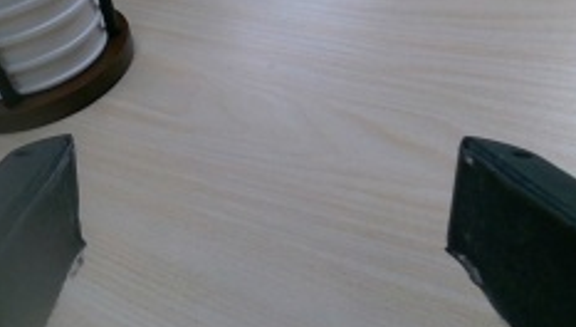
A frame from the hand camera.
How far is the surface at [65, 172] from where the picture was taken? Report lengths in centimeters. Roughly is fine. 9 cm
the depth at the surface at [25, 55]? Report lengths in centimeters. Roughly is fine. 22 cm
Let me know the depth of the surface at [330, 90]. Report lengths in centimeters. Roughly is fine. 24 cm
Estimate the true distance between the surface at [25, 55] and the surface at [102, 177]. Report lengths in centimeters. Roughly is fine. 7 cm
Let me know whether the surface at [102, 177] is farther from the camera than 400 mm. nope
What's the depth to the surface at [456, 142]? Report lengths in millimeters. 210 mm
